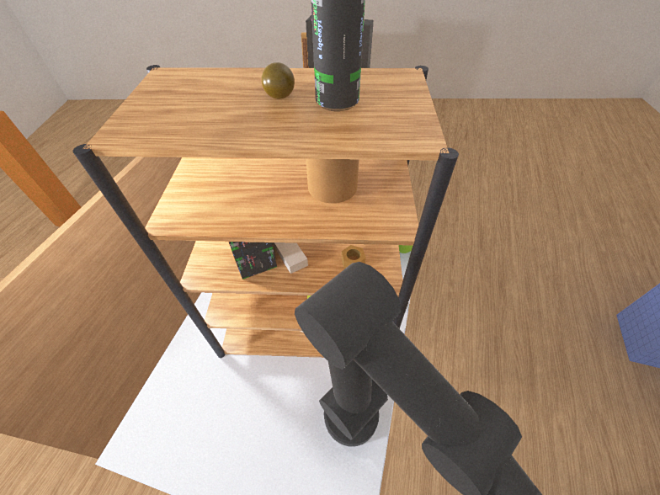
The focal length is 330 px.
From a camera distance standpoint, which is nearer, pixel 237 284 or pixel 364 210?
pixel 364 210

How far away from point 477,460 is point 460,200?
2.234 metres

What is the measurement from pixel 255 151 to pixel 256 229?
14.0 cm

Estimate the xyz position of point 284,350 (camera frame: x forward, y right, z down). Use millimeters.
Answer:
(777, -106, 241)

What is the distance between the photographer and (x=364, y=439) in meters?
0.638

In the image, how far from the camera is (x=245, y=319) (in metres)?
0.677

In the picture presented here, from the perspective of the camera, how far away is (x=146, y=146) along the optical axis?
0.352 meters

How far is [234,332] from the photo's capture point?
80.6cm

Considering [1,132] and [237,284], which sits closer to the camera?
[237,284]

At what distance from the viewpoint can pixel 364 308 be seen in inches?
13.97

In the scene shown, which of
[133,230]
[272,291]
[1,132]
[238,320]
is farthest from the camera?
[1,132]

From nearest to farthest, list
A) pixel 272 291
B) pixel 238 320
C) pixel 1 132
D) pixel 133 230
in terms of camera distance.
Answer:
pixel 133 230, pixel 272 291, pixel 238 320, pixel 1 132

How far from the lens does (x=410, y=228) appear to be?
459 mm

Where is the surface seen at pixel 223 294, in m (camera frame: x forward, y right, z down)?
(0.715, -0.230, 0.101)

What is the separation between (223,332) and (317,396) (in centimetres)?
27.9

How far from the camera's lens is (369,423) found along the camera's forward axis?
65.5cm

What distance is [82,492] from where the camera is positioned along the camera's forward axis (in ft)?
4.377

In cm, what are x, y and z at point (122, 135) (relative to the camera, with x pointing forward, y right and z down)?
(36.4, -22.8, -12.3)

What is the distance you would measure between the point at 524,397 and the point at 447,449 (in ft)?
4.782

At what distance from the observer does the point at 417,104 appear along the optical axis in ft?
1.314

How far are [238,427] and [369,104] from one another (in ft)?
2.150

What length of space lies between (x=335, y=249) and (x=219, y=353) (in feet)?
1.247
